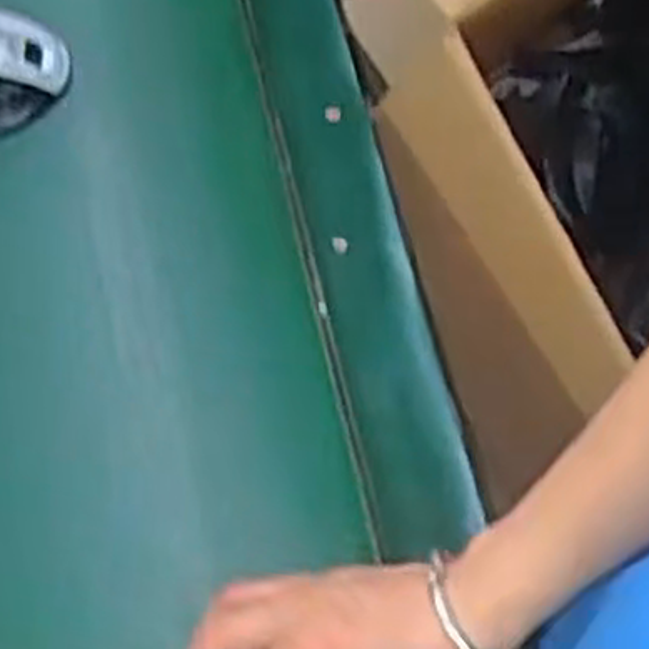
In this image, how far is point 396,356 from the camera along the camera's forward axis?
2.021ft

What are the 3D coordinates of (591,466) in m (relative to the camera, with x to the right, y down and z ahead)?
(0.098, 0.052, 0.456)

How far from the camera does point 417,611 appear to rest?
496mm

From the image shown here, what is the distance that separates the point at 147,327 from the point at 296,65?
0.578ft

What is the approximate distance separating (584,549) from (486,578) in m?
0.04

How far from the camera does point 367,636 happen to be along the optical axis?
1.607ft

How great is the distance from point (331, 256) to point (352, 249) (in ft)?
0.04

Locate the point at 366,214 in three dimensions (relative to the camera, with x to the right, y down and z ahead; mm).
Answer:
(22, -58, 673)

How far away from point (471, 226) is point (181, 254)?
17.0cm

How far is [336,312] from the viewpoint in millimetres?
643

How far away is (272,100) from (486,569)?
1.091ft

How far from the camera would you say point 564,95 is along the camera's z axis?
2.615 feet

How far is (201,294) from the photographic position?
746 mm

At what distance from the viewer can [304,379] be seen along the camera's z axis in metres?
0.74

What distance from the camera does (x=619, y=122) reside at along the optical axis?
0.80 m

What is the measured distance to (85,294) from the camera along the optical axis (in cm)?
75.3

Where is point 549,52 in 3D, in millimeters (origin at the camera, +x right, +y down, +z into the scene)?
(144, -173, 812)

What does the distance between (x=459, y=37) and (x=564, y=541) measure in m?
0.29
